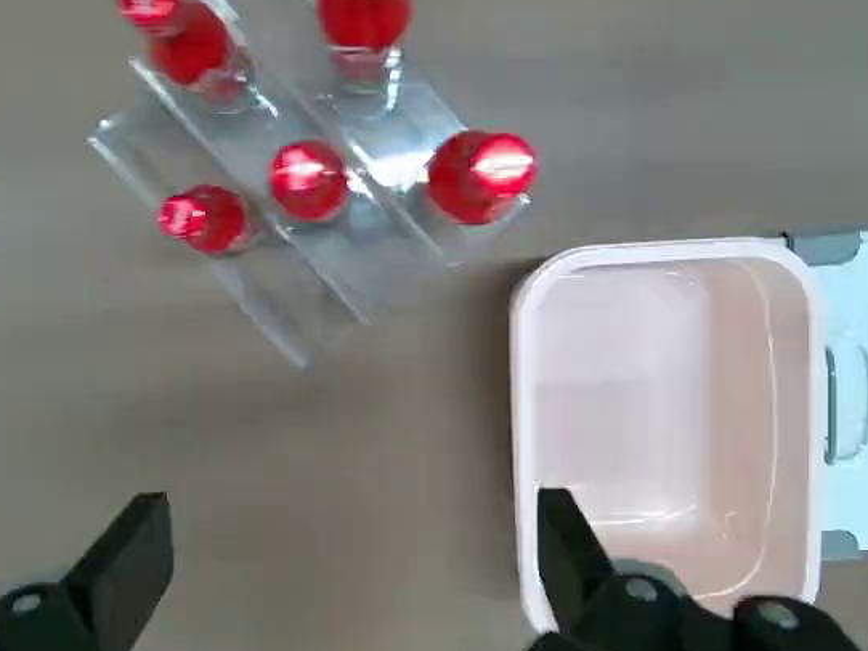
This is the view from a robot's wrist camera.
Would the gripper have to move left or right to meet the Coca-Cola bottle at pixel 193,50? Left, judging by the image.
What's the along-axis gap between the gripper tips and the Coca-Cola bottle at pixel 193,50? Answer in cm. Looks like 22.6 cm.
For alignment with the Coca-Cola bottle at pixel 193,50, how much vertical motion in the tool frame does the gripper need? Answer in cm. Approximately 16.2 cm up.
